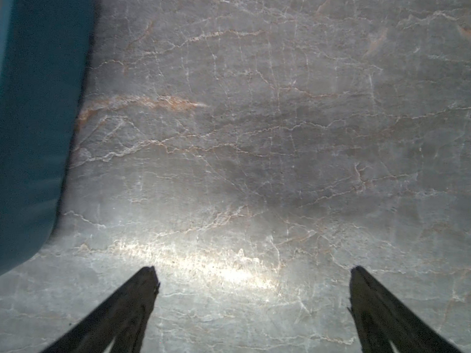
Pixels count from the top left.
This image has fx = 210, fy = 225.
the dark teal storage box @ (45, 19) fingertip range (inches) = 6.8
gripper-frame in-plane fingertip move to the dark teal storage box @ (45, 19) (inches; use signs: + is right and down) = (-4.6, -4.0)
